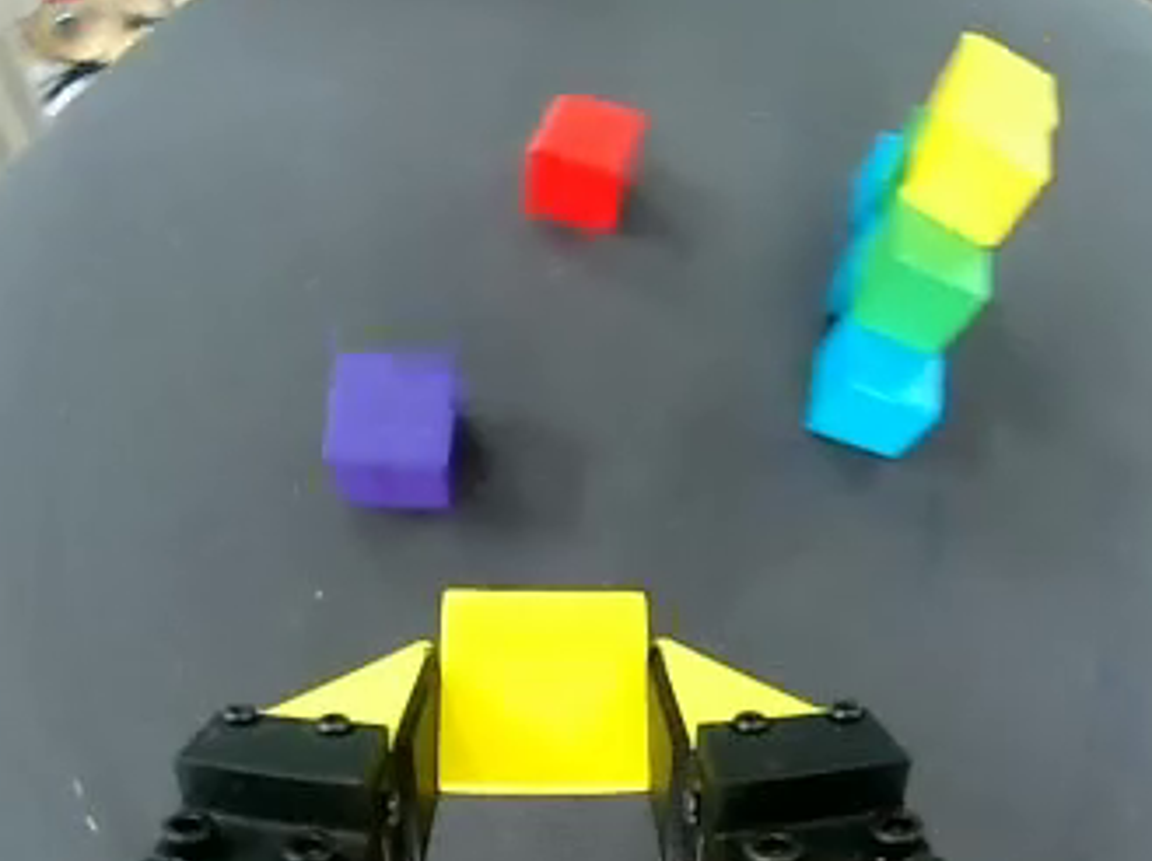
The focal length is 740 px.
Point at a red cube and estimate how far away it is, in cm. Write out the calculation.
Position in the image: (583, 155)
Edge pixels: (531, 148), (629, 175)
Size in pixels = √((629 - 531)² + (175 - 148)²) = 102 px
Real size ≈ 3.1 cm
Depth = focal length · real size / size in pixels = 740 · 3.1 / 102 = 22.5 cm
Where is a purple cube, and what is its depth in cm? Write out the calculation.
Position in the image: (393, 400)
Edge pixels: (390, 355), (390, 509)
Size in pixels = 509 - 355 = 154 px
Real size ≈ 3.9 cm
Depth = focal length · real size / size in pixels = 740 · 3.9 / 154 = 18.7 cm
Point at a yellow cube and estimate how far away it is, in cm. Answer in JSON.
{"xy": [540, 670], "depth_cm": 10.7}
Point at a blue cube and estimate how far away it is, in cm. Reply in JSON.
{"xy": [877, 390], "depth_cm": 19.1}
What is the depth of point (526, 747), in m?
0.101
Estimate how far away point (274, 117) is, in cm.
26.0
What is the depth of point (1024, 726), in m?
0.171
